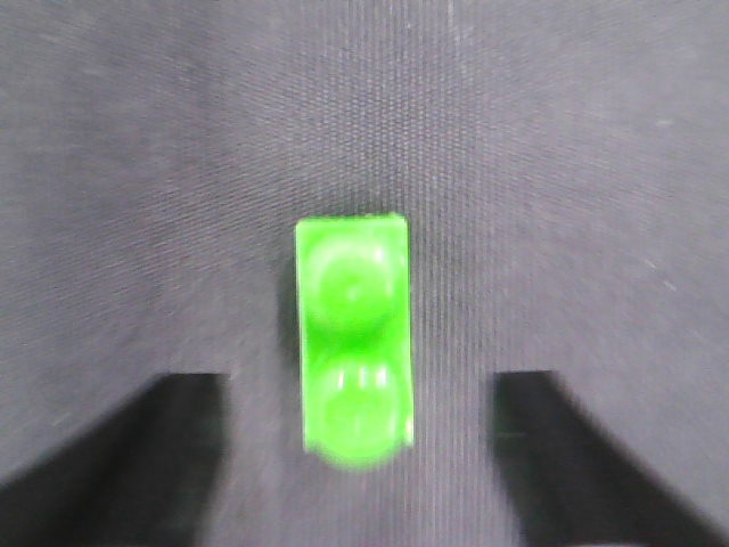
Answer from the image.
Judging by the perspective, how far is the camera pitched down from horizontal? about 81 deg
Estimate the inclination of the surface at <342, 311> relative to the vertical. about 83 deg
